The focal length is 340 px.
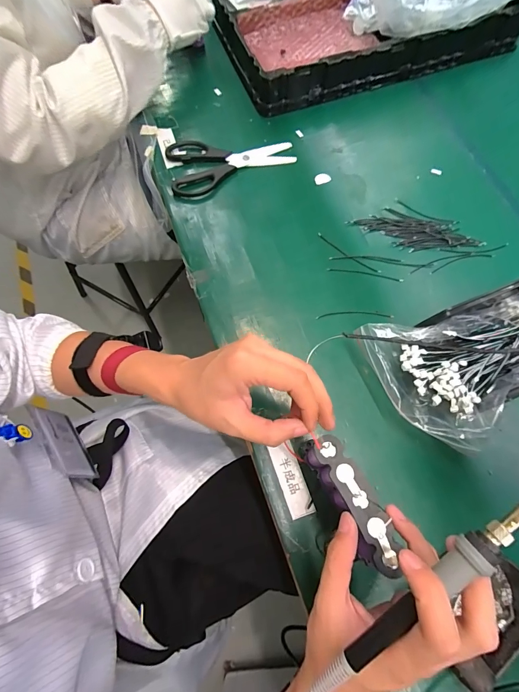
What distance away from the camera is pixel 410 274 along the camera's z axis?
44.8 centimetres

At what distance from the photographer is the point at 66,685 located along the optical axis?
0.252m

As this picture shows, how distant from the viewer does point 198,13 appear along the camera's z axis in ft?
1.738

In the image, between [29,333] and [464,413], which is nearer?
[464,413]

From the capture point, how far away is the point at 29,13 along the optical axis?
457 mm

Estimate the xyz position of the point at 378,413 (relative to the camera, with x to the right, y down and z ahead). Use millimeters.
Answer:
(135, 76, 383)

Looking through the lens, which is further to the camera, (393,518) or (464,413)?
(464,413)

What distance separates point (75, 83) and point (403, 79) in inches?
20.64

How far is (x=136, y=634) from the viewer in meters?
0.410

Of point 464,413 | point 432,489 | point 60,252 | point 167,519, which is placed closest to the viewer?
point 464,413

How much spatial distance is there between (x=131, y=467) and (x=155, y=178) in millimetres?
419

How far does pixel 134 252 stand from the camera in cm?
76.2

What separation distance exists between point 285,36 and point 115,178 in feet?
1.322

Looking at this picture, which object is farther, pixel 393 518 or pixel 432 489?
pixel 432 489

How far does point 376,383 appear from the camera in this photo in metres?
0.392

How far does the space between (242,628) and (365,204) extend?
113.2cm

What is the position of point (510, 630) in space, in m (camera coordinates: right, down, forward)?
(0.225, 0.254, 0.302)

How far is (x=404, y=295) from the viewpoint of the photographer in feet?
1.430

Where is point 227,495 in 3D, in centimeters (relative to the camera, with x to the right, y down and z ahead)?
(-4.1, 18.8, 42.5)

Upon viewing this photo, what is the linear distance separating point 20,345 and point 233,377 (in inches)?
10.05

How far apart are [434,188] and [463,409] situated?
1.147ft

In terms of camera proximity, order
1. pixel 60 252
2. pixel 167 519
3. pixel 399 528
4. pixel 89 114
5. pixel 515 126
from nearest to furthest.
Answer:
pixel 399 528
pixel 167 519
pixel 89 114
pixel 515 126
pixel 60 252

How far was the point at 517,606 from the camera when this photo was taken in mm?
308
